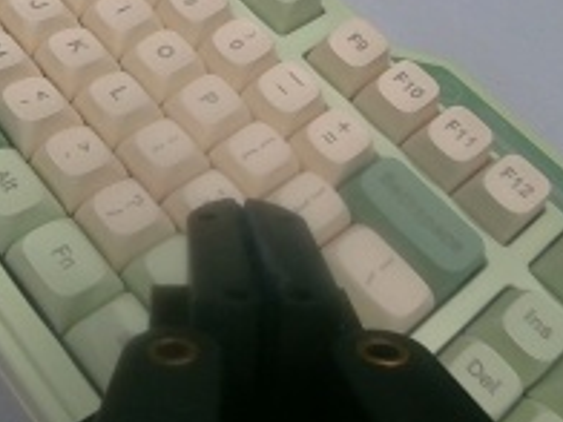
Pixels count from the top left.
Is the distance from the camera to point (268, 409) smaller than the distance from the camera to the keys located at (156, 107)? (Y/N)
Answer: Y
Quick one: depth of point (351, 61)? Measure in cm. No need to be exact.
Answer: 18 cm
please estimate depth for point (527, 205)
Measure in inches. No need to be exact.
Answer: 6 in
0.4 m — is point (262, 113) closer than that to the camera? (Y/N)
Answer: Y
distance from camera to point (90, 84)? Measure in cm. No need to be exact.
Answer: 15 cm
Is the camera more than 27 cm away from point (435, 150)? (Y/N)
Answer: N
